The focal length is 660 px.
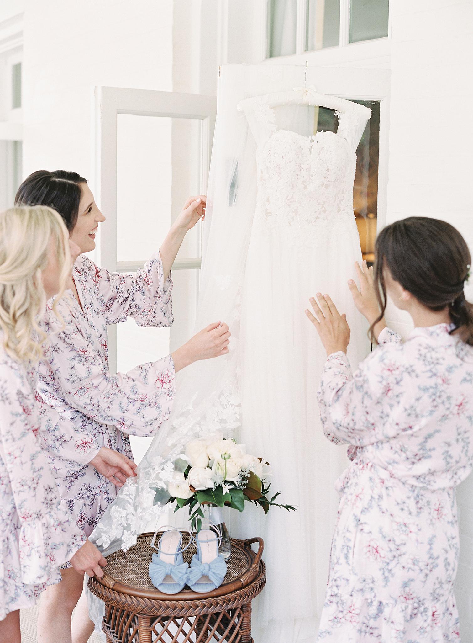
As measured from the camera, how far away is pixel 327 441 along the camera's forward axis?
1.95 m

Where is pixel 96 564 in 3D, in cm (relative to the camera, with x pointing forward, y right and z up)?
(166, -35, -61)

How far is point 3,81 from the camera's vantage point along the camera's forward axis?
4.77 m

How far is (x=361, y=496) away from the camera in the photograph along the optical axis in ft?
4.91

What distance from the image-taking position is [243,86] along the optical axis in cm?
188

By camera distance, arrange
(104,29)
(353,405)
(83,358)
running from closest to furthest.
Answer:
(353,405) < (83,358) < (104,29)

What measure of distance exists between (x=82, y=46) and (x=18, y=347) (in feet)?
7.90

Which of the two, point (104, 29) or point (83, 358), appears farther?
point (104, 29)

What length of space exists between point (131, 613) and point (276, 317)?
2.86ft

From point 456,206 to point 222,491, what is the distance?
3.16 feet

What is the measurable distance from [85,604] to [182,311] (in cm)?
120

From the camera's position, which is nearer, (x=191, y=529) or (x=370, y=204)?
(x=191, y=529)

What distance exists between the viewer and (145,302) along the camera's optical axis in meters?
2.22

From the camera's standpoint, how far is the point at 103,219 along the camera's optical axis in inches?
78.8

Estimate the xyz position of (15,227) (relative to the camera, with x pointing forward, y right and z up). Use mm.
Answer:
(1420, -477, 202)

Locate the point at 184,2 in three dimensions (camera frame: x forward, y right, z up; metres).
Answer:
(2.62, -0.21, 1.27)

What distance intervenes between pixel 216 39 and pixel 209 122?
39cm

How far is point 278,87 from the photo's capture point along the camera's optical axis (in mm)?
1896

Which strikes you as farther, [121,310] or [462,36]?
[121,310]

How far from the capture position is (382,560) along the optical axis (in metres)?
1.44

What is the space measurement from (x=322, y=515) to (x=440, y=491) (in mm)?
577

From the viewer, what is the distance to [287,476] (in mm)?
1890

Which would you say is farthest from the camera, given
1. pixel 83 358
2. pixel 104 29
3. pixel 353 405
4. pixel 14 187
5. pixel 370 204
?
pixel 14 187
